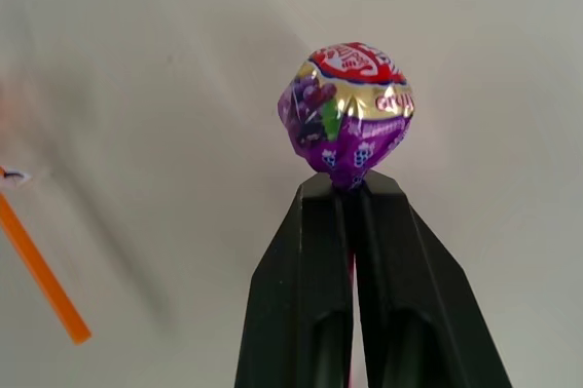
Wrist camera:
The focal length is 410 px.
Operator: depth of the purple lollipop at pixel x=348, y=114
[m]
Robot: 0.08 meters.
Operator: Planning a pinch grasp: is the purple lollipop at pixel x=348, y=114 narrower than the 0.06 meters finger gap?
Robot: Yes.
